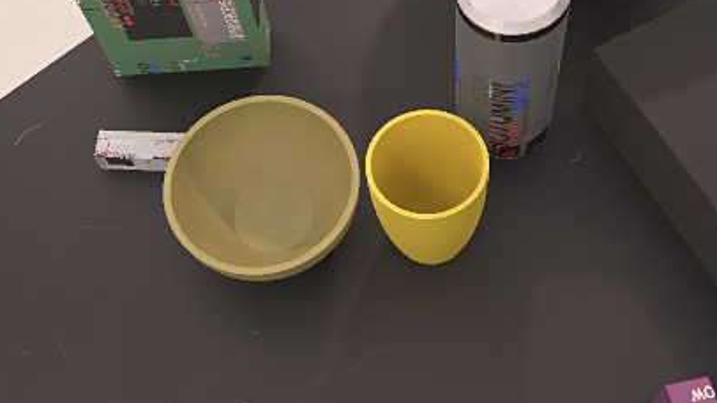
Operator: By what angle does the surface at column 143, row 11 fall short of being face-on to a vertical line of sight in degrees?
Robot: 90
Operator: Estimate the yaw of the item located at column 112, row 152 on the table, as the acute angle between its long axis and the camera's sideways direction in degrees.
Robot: 5
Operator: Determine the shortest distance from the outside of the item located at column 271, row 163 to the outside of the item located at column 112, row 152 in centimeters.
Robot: 1.1
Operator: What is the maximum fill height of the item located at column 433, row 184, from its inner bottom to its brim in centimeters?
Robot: 8.1
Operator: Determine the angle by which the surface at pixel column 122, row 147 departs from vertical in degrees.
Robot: 88
